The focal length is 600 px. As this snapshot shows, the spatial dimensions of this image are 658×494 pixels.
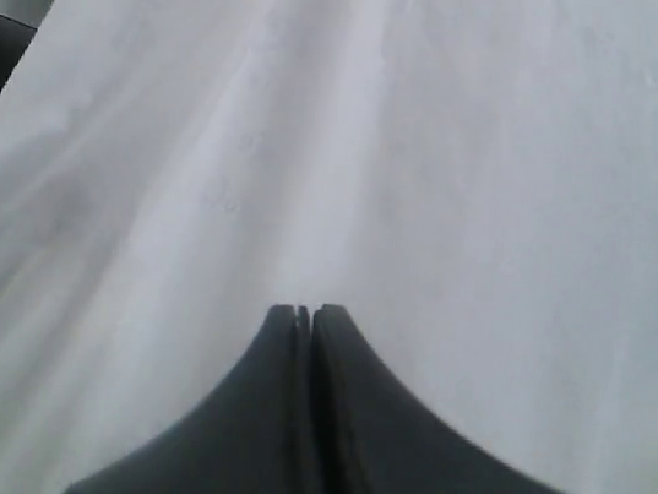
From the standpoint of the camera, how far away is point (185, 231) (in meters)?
0.67

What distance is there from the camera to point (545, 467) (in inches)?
28.51

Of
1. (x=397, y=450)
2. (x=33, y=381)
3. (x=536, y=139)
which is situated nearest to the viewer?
(x=397, y=450)

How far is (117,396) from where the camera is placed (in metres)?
0.65

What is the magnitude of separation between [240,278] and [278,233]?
0.223 ft

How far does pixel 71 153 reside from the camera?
0.65 metres

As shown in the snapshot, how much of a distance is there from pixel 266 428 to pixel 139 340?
62.1cm

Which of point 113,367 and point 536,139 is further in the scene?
point 536,139

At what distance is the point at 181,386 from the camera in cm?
67.2

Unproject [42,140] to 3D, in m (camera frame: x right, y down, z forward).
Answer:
(-0.303, -0.113, 0.629)

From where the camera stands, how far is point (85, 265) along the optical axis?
0.65 metres

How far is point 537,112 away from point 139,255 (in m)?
0.49

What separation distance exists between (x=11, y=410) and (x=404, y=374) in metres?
0.43

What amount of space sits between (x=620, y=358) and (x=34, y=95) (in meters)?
0.72

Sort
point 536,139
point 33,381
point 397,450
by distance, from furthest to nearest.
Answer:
point 536,139
point 33,381
point 397,450

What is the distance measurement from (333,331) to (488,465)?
1.70 inches

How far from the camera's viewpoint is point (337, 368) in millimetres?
91

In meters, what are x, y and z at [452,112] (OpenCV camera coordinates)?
(0.149, -0.163, 0.726)

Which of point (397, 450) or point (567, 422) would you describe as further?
point (567, 422)

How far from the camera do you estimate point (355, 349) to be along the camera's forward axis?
9.8 centimetres

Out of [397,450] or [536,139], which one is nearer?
[397,450]

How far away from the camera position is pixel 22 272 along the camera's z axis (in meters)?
0.64

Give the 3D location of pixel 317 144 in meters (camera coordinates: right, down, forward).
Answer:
(-0.013, -0.122, 0.706)
